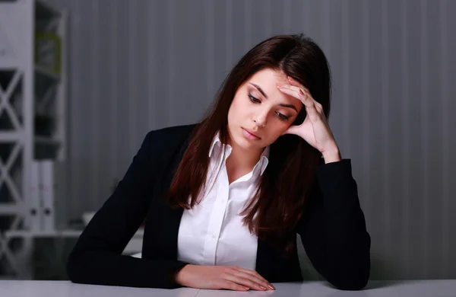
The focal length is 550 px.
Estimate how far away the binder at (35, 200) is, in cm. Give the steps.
Edge pixels: (35, 160), (35, 230)
Real span ≈ 35.2 cm
Apparent span = 230 − 160 = 70 px
Distance = focal length × real span ÷ apparent span = 550 × 35.2 ÷ 70 = 276.6 cm
